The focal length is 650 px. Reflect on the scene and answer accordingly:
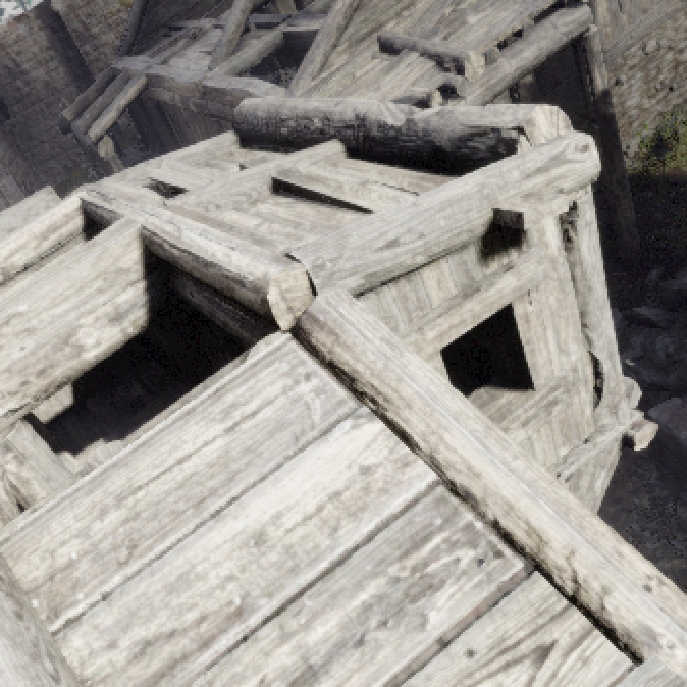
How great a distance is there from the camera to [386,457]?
3353mm

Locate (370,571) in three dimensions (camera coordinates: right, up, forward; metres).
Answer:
(0.12, -1.10, 3.04)

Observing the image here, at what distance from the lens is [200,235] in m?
4.70

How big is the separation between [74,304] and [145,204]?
3.69ft

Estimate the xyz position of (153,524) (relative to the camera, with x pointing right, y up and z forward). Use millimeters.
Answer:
(-974, -930, 3158)

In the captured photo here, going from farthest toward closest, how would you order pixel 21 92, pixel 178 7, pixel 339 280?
1. pixel 21 92
2. pixel 178 7
3. pixel 339 280

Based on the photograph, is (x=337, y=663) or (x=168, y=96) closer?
(x=337, y=663)

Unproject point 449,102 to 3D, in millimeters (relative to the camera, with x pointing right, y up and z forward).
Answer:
(1611, 3797, 11397)

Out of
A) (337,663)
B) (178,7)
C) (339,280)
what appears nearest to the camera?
(337,663)

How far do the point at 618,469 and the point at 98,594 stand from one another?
10.4 m

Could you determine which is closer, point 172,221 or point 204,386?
point 204,386

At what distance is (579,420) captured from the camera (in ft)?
19.9

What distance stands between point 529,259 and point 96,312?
348cm

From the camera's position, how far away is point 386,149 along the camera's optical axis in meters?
5.94

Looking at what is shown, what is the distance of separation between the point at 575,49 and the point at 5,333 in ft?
36.3

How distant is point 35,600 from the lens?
2949 millimetres

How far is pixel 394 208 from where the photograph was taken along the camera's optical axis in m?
4.28

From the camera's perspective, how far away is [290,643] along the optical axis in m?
2.87

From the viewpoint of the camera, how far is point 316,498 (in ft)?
10.6

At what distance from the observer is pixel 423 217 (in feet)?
14.0

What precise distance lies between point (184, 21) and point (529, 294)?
21553 millimetres

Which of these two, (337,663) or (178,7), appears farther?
(178,7)

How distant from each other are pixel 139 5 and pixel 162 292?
20868 mm
